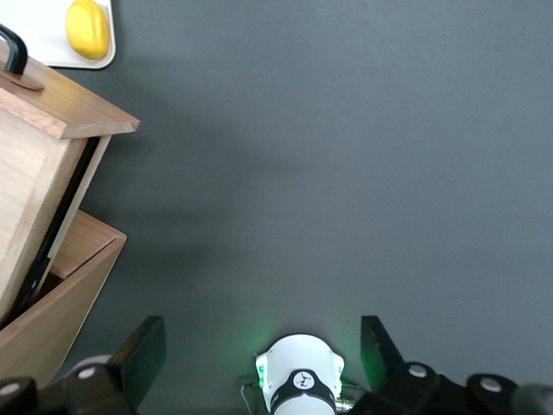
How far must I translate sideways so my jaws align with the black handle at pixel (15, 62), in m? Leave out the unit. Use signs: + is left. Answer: 0.220
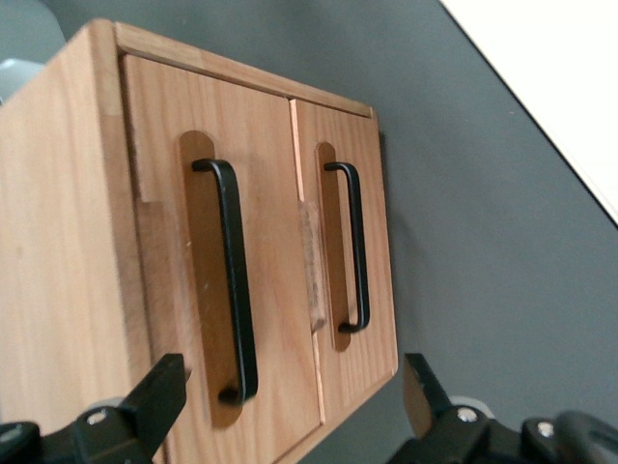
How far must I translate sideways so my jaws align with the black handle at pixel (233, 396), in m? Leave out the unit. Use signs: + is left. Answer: 0.043
